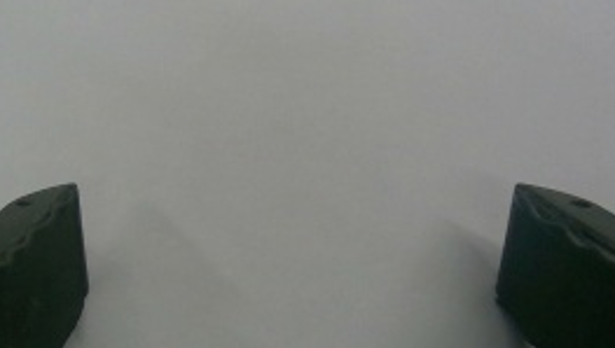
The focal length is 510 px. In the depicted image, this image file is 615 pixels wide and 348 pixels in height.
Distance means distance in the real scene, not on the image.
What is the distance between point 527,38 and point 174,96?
93mm

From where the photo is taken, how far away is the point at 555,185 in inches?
4.68

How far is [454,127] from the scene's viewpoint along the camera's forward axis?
124 millimetres

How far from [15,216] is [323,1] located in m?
0.101

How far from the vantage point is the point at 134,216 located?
0.105 m

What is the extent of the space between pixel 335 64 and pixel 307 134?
0.023 m

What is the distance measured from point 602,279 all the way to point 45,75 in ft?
0.397

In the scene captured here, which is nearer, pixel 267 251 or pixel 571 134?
pixel 267 251

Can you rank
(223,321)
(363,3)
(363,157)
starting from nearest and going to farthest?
(223,321) < (363,157) < (363,3)

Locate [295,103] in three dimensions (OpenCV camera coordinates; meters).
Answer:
(-0.003, -0.017, 0.123)

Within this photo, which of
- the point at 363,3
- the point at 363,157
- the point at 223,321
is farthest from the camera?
the point at 363,3

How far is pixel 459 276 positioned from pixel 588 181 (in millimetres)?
39

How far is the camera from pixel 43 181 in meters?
0.107

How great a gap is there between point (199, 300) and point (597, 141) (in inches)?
3.84

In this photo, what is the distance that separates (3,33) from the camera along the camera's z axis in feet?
0.410

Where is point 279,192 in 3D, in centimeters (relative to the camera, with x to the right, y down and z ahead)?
(-0.6, 0.4, 11.1)

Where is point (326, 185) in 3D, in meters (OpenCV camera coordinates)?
(0.004, 0.003, 0.113)

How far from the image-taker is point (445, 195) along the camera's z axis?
0.115m

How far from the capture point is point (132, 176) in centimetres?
11.0

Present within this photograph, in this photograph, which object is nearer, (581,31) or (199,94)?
(199,94)

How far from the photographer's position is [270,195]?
0.111 metres

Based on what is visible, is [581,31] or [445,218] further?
[581,31]

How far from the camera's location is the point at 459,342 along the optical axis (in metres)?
0.100
